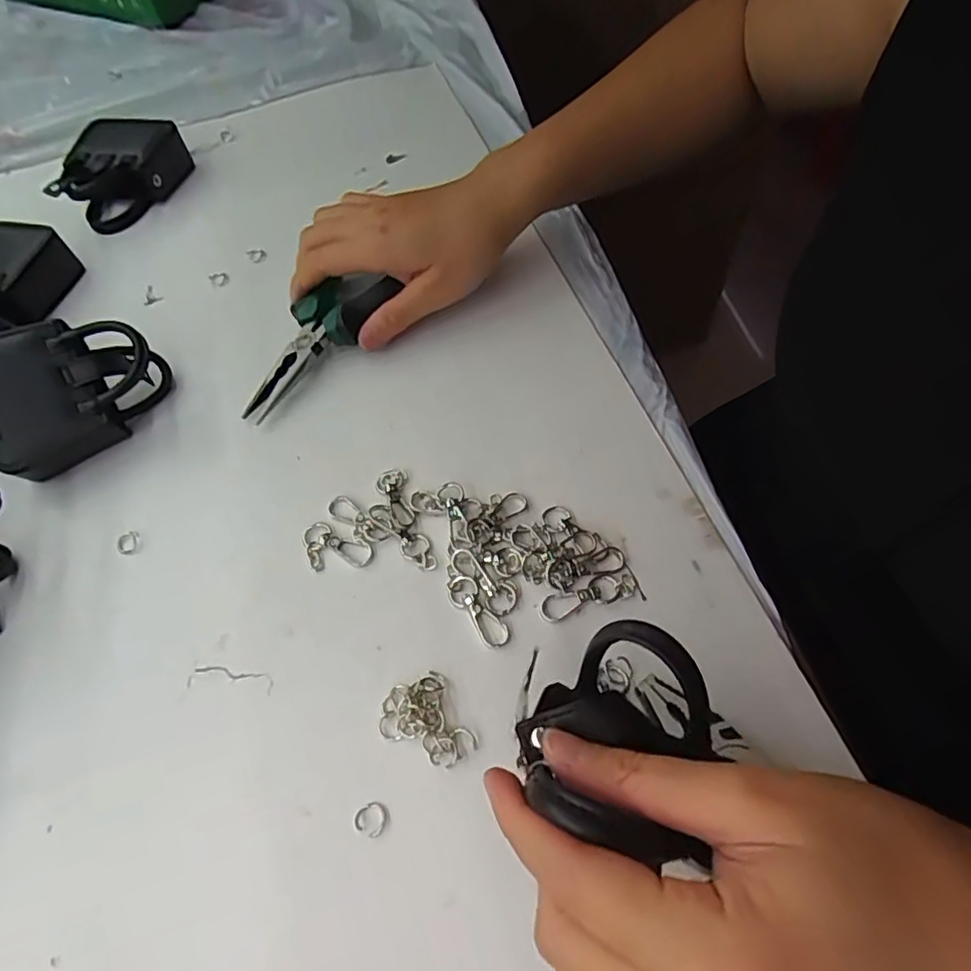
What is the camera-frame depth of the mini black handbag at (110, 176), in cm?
47.7
